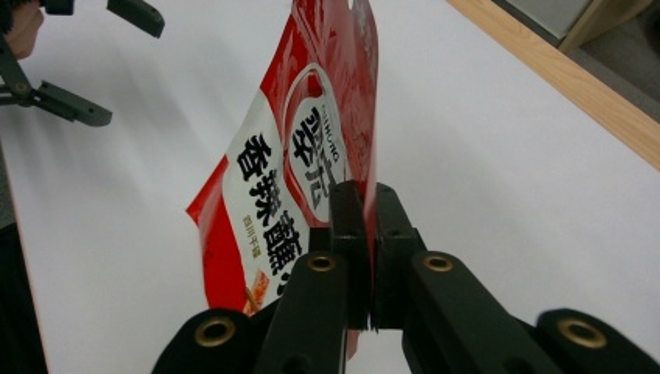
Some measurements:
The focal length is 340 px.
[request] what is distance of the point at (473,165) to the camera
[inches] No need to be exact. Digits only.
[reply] 12
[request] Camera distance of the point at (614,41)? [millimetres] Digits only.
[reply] 1370
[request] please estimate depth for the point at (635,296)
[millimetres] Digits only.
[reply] 251
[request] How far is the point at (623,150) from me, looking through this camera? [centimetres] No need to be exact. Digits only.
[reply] 32
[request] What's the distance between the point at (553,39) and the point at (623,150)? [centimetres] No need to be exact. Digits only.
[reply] 124
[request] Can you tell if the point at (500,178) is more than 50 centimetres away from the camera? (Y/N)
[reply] N
